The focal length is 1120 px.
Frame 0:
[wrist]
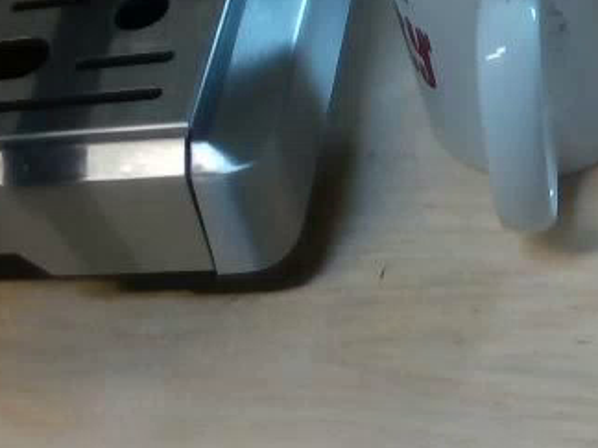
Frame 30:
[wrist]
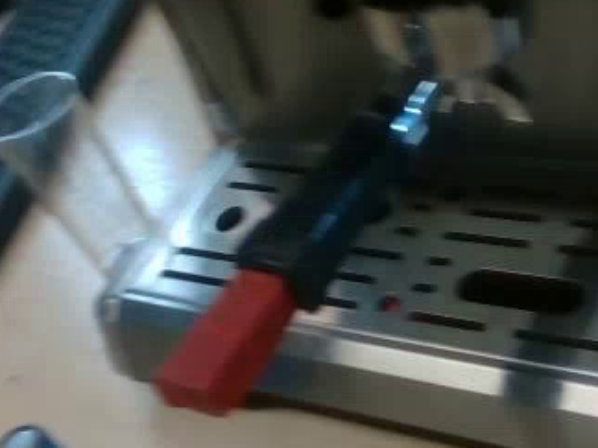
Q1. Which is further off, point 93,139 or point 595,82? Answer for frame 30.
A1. Point 93,139

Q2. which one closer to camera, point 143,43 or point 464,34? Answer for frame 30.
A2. Point 464,34

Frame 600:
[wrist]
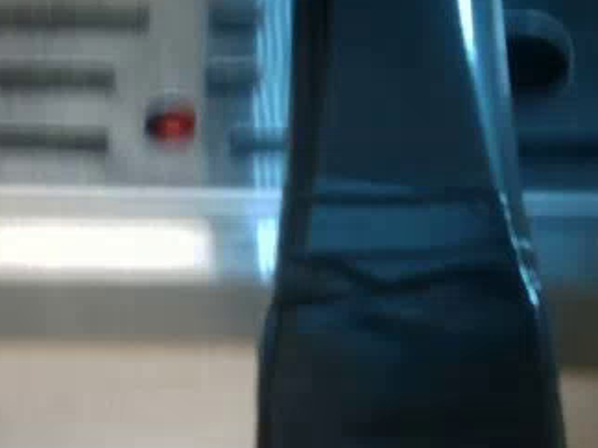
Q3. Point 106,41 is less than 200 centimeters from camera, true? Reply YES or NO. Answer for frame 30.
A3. YES

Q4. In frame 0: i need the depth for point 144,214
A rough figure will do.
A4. Roughly 34 centimeters

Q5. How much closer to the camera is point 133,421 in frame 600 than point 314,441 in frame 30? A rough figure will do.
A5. 24 centimeters

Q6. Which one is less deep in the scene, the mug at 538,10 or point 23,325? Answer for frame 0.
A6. The mug at 538,10

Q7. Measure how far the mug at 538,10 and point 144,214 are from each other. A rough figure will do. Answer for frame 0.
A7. Roughly 13 centimeters

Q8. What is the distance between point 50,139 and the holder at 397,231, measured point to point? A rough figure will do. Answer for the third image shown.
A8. Roughly 15 centimeters

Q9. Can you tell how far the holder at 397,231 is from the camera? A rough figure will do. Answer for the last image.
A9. Roughly 10 centimeters

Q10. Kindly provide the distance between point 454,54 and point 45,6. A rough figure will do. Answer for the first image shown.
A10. Roughly 14 centimeters

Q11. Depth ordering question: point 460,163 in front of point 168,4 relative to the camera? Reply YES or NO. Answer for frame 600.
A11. YES

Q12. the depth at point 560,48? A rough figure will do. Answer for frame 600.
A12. Roughly 24 centimeters

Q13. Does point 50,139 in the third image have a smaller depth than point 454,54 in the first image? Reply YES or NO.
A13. YES

